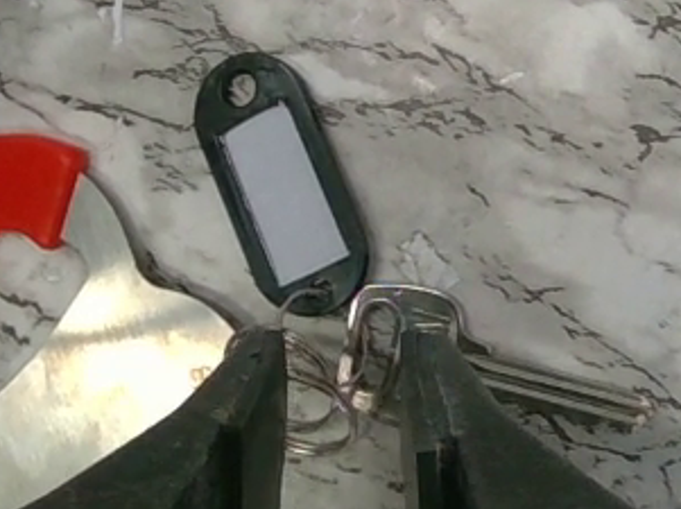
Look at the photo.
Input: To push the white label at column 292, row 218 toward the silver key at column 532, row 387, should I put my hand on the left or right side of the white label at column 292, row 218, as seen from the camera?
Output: left
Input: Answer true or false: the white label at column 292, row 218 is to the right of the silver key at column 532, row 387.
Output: false
